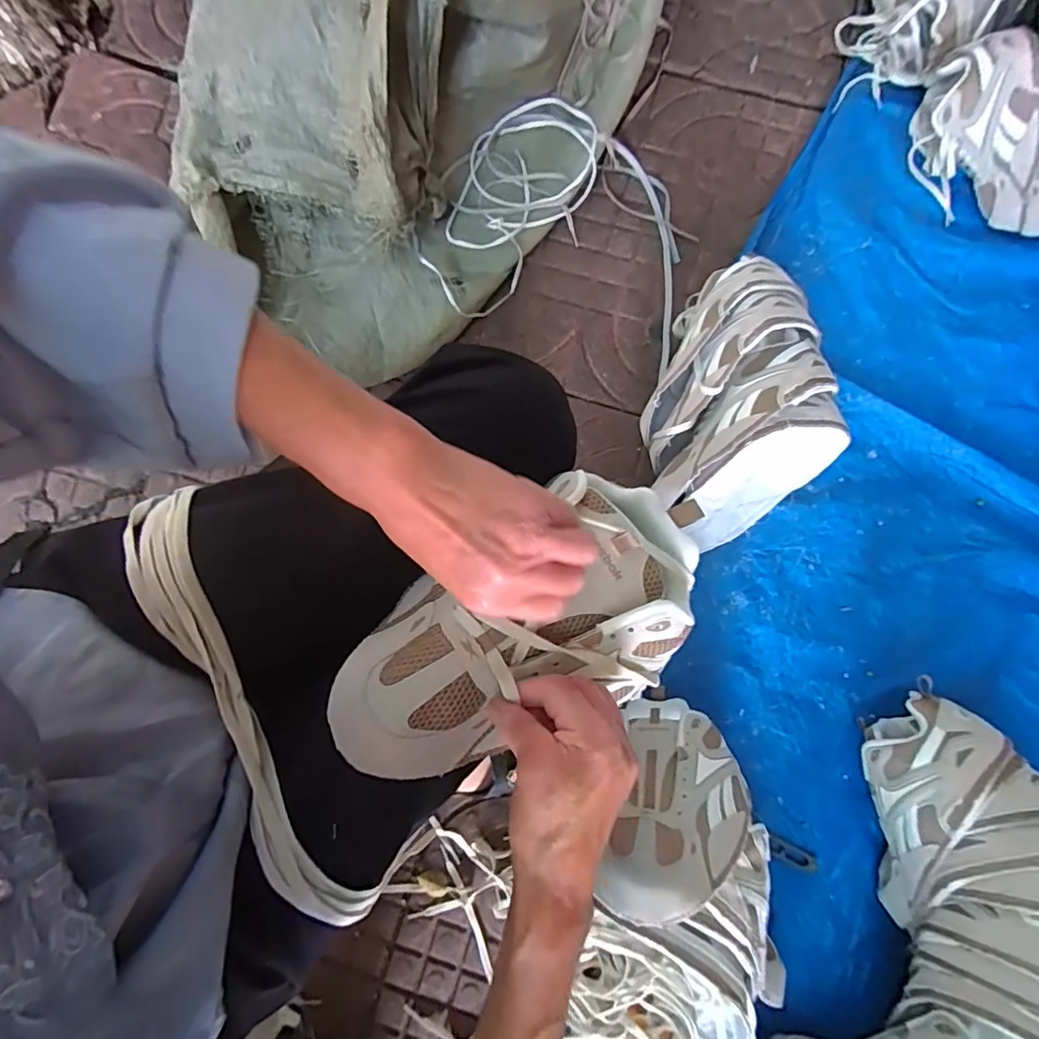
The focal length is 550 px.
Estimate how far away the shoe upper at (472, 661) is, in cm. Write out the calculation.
Endpoints: (353, 767), (678, 527)
Physical span ≈ 24.7 cm
Apparent span = √((678 - 353)² + (767 - 527)²) = 404 px
Depth = focal length × physical span / apparent span = 550 × 24.7 / 404 = 33.6 cm
